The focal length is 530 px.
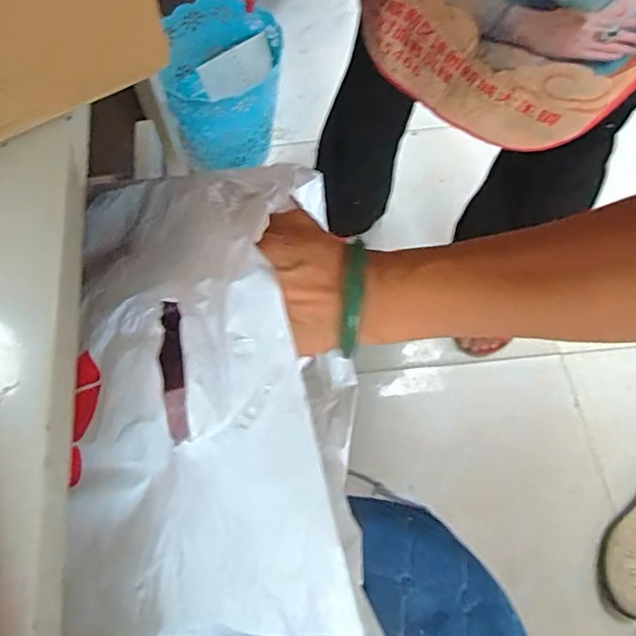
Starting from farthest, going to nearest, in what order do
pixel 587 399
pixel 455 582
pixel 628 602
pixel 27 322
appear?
pixel 587 399, pixel 628 602, pixel 455 582, pixel 27 322

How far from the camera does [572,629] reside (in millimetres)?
890

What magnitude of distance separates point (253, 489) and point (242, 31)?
0.924 metres

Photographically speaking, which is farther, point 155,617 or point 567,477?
point 567,477

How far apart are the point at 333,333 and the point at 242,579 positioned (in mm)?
134

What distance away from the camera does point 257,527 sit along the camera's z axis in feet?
0.856

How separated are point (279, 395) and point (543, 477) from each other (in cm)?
84.3

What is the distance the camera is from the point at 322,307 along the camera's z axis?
0.321m

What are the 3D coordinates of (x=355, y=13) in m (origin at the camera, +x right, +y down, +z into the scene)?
(0.095, -0.779, 1.267)

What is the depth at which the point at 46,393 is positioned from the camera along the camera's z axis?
0.247 m

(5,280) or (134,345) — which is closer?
(5,280)

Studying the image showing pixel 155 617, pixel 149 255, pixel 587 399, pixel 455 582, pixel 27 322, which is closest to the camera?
pixel 27 322

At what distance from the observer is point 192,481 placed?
273 millimetres

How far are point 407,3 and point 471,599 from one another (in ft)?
1.898

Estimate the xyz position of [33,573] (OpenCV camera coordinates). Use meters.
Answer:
(-0.119, 0.104, 0.228)

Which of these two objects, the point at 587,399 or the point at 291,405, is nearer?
the point at 291,405

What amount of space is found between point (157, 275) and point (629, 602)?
90.2 cm

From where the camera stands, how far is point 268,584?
262 mm

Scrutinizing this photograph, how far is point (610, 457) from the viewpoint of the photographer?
101.8 centimetres

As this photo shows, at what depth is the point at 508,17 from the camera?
49.9cm

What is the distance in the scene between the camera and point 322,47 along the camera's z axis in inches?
50.11

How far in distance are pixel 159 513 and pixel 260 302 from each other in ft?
0.400

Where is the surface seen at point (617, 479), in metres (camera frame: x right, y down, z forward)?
(0.482, 0.250, 1.006)
